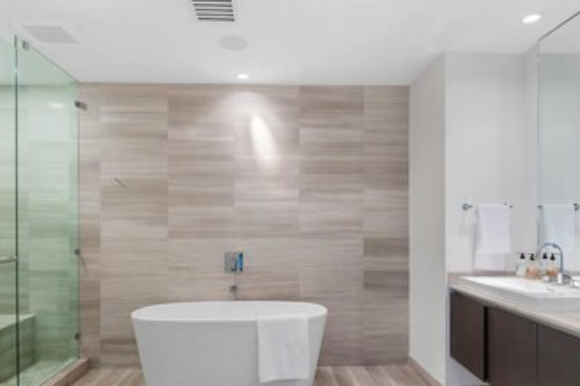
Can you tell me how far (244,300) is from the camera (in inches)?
145

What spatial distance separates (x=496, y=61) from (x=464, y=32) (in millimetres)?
483

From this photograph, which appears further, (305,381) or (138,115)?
(138,115)

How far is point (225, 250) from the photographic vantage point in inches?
148

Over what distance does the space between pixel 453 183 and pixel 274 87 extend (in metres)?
1.75

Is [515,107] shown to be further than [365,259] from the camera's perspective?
No

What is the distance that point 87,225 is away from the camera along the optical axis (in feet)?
12.1

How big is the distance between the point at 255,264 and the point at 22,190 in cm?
185

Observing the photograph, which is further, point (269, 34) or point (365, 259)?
point (365, 259)

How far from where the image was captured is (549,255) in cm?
284

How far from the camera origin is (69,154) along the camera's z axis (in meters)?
3.64

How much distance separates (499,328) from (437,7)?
185 cm

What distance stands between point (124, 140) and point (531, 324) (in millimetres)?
3309

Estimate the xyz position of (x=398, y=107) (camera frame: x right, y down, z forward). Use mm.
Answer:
(961, -736, 3909)

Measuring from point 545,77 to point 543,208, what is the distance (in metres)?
0.87

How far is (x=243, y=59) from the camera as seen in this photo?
130 inches

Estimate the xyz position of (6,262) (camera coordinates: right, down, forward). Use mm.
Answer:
(-1843, 467, 2749)

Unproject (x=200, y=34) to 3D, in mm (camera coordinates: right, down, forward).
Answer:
(-578, -997, 2863)

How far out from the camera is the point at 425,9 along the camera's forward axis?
8.37 ft

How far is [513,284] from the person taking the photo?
270 cm

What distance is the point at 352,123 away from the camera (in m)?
3.88
